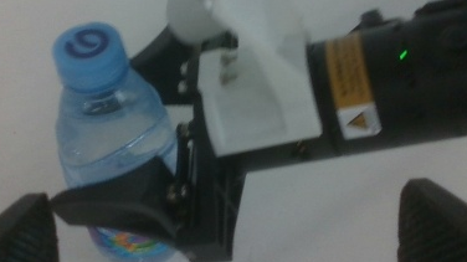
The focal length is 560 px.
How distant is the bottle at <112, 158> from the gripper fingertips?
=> Roughly 16.0 cm
